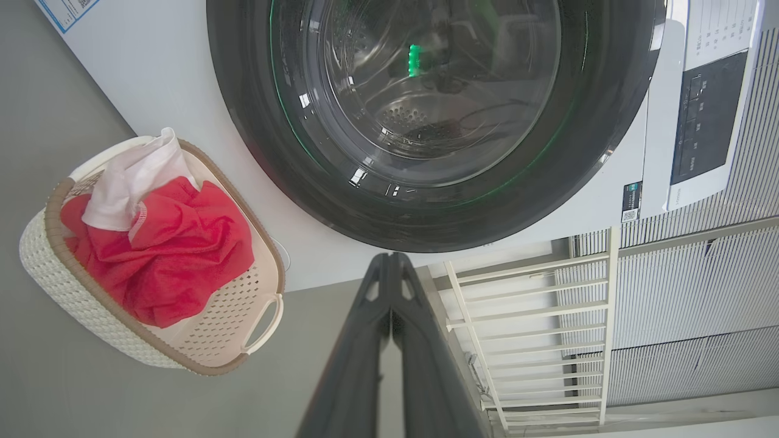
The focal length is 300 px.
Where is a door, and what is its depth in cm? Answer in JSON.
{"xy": [256, 152], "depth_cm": 40.4}
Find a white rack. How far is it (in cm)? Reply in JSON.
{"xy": [539, 312], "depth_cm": 167.4}
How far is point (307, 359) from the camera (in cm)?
76.2
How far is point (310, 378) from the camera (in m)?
0.75
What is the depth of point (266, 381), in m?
0.62
